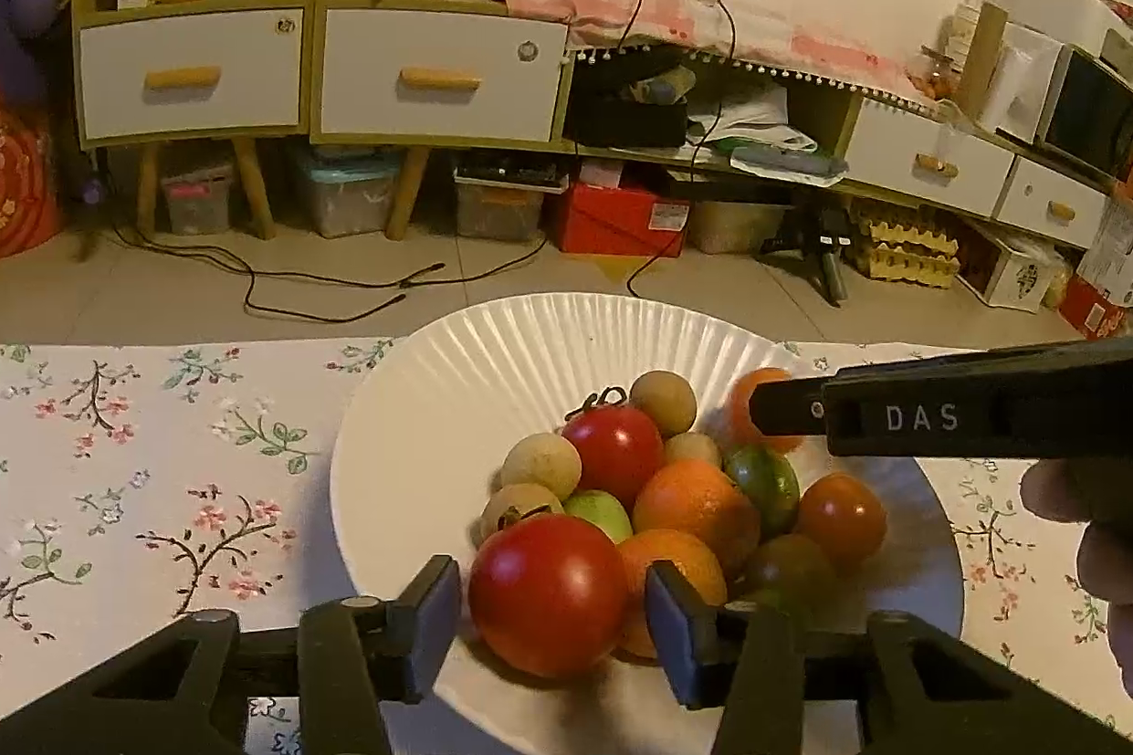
object width the red tomato at <550, 582> = 3.8 cm.
the white plate camera depth = 24.9 cm.
point-to-point distance the white plate at <493, 372>–the floral cloth at <36, 508> = 18.2 cm.
shallower of the floral cloth at <36, 508> and the red tomato at <550, 582> = The red tomato.
